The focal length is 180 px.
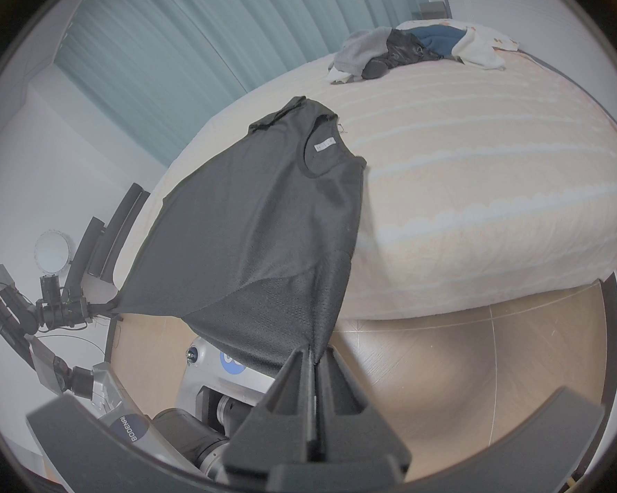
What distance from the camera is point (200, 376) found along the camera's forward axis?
0.346m

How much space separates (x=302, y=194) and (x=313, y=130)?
0.165 metres

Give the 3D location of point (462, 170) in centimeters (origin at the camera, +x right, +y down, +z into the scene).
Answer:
(15.8, -8.0, 14.0)

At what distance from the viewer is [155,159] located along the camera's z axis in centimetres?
184.1

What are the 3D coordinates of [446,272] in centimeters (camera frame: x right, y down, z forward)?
(13.9, 2.5, 15.1)

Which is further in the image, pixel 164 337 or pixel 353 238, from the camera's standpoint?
pixel 164 337

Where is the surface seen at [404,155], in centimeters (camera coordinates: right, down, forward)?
(11.2, -10.7, 18.2)

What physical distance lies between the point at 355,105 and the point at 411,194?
10.32 inches

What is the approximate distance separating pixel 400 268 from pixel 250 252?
0.170 metres

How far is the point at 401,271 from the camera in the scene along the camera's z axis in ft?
0.540

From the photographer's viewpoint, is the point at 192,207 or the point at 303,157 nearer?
the point at 303,157

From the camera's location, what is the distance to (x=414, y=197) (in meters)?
0.154

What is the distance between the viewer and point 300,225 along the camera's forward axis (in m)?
0.193

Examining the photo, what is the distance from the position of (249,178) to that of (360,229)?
23.7 cm

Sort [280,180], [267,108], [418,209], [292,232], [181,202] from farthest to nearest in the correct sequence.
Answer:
[267,108], [181,202], [280,180], [292,232], [418,209]

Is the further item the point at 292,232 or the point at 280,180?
the point at 280,180

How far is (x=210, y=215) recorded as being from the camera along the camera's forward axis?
311 millimetres

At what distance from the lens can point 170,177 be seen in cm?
74.9

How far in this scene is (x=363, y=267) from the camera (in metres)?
0.181

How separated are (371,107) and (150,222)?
78.7cm

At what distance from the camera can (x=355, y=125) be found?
0.254 meters

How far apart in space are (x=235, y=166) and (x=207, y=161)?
222 mm

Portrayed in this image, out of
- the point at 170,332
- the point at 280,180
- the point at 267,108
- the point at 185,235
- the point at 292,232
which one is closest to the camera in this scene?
the point at 292,232
